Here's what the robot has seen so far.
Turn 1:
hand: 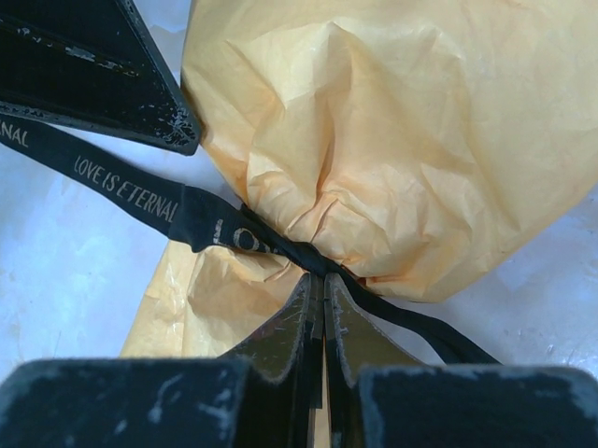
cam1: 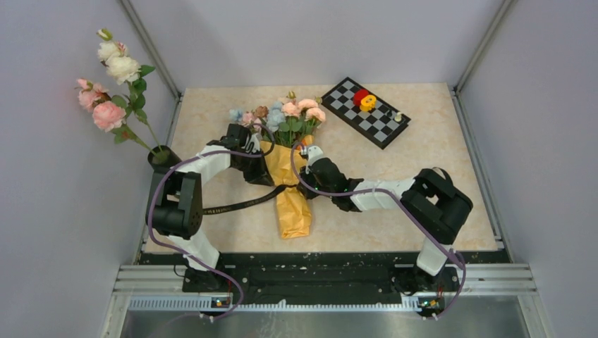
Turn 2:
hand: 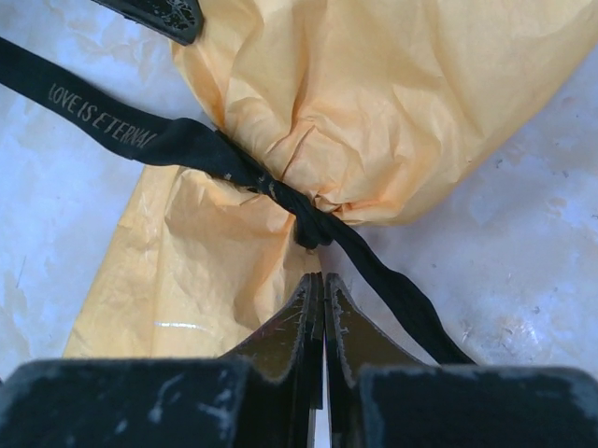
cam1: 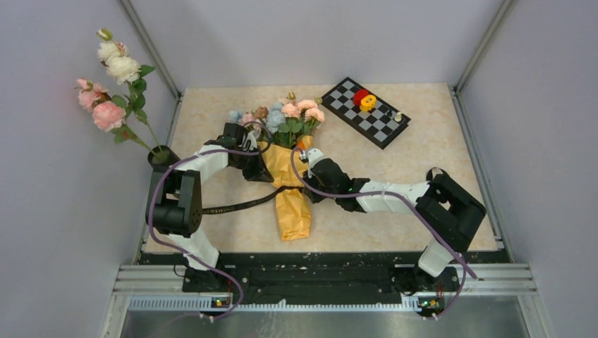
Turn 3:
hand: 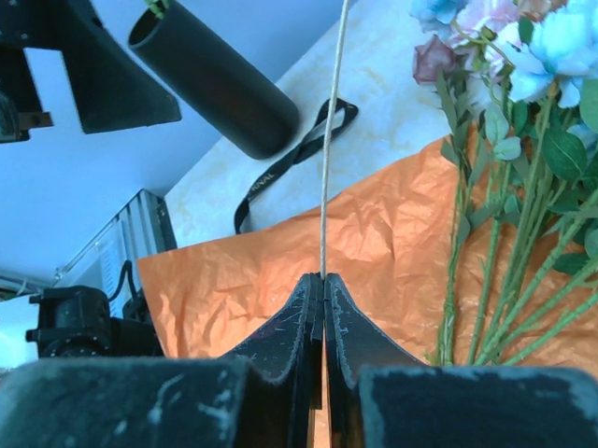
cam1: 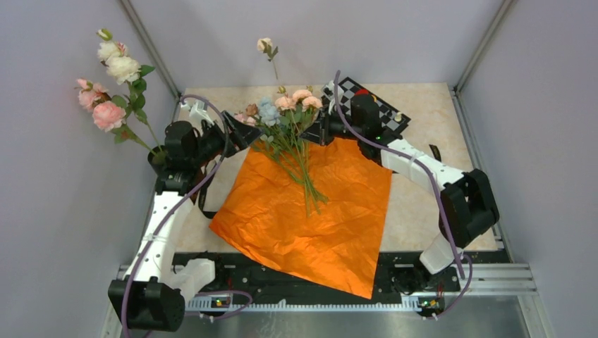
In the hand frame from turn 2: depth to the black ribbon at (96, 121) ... 21.3 cm
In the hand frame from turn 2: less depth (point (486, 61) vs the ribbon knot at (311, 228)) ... point (486, 61)
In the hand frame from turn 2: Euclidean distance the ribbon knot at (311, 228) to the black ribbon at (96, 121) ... 13.4 cm
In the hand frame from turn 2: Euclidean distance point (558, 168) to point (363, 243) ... 9.2 cm
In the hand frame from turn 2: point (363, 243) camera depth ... 17.5 cm
